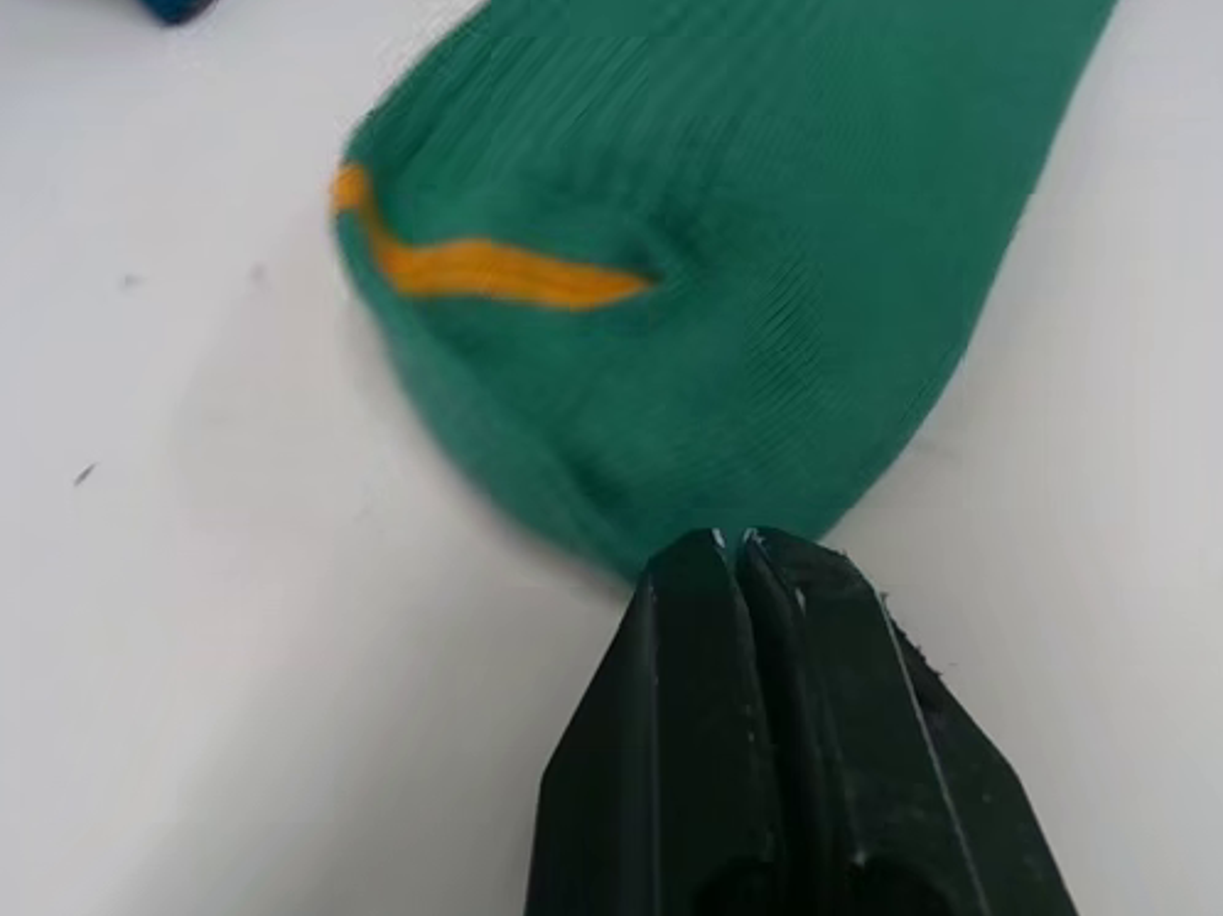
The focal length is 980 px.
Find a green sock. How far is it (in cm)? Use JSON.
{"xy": [679, 222], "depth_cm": 11.1}
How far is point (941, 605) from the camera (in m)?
0.10
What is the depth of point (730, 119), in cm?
11.6
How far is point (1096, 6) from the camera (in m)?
0.14
